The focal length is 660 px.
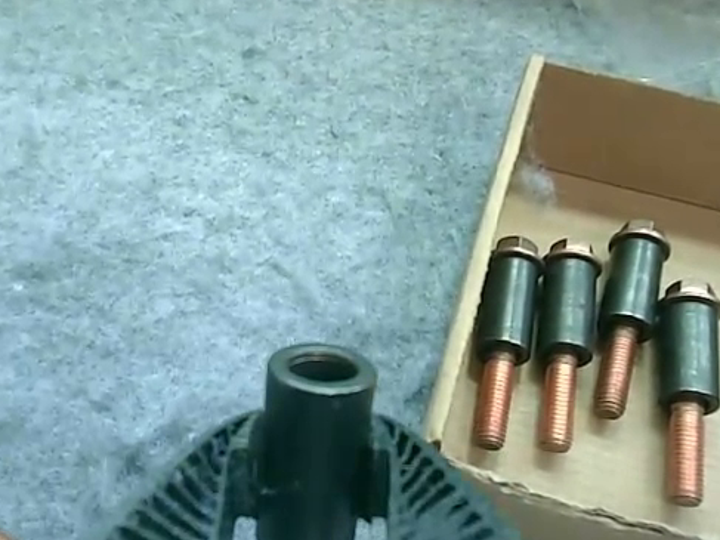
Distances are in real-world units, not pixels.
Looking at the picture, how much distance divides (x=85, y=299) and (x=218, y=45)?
14.5cm

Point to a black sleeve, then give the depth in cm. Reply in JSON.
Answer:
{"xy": [320, 453], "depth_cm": 11.3}

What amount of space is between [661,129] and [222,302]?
16.8 cm

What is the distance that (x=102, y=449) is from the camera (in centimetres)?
19.9

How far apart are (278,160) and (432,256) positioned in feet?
0.248

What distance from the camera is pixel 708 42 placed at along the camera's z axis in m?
0.325

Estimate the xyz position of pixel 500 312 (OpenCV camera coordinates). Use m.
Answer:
(0.045, 0.014, 0.215)

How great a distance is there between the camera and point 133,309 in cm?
22.7

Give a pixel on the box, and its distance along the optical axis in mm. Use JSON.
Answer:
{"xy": [657, 142], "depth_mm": 249}

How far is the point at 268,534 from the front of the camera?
11.8cm

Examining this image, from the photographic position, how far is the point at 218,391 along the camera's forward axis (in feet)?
0.695

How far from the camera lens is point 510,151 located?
0.686 feet

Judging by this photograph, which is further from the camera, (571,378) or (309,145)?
(309,145)

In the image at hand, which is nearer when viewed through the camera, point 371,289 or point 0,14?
point 371,289

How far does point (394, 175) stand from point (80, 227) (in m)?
0.122

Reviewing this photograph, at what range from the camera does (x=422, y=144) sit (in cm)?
28.2

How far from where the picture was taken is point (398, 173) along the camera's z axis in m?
0.271

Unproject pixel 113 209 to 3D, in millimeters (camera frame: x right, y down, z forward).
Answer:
(-93, -23, 253)

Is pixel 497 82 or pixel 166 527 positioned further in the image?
pixel 497 82
